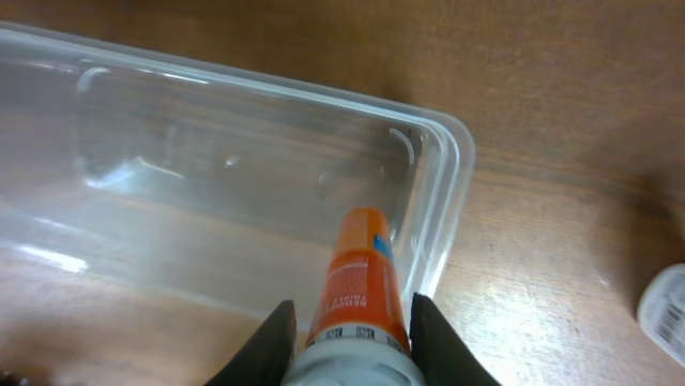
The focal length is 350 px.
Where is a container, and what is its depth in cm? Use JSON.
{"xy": [191, 166], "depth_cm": 29.4}
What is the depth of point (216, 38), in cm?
26.7
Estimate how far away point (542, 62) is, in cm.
24.0
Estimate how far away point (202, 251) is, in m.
0.311
